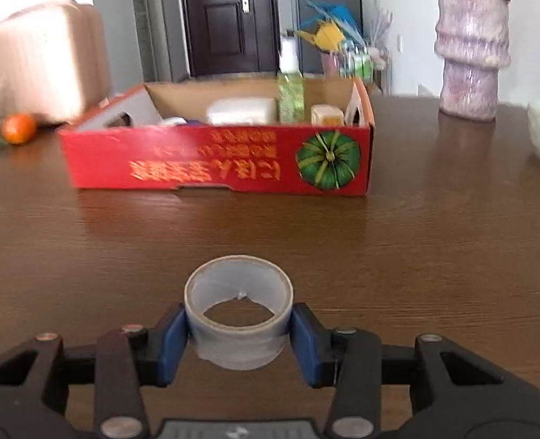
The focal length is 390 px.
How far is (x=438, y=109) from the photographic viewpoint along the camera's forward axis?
0.634 metres

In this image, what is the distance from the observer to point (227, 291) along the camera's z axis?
153mm

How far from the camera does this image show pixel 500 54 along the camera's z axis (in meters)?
0.515

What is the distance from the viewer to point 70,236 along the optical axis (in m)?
0.330

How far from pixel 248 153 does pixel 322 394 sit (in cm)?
23.2

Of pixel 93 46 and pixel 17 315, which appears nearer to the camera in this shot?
pixel 17 315

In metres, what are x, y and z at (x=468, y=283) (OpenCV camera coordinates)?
(0.144, 0.045, 0.256)

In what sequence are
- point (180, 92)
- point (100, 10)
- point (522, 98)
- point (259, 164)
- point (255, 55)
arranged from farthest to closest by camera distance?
point (255, 55) > point (100, 10) > point (522, 98) > point (180, 92) > point (259, 164)

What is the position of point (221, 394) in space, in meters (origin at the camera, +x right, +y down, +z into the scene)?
(-0.025, 0.092, 0.192)

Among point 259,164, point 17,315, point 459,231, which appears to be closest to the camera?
point 17,315

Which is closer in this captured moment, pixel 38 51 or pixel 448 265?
pixel 448 265

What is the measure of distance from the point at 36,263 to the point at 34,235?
54 mm

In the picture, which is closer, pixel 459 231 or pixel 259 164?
pixel 459 231

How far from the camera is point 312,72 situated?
10.006ft

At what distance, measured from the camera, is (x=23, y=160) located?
1.721ft

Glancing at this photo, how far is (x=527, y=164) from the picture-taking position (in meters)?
0.427

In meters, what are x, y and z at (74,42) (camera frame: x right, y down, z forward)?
(-0.343, -0.320, 0.589)

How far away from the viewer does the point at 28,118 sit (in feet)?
1.990

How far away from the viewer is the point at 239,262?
0.487 feet

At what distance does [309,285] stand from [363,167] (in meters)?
0.138

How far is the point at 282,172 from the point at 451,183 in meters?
0.183

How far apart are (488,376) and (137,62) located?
149.48 inches

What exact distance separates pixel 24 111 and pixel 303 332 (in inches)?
30.11
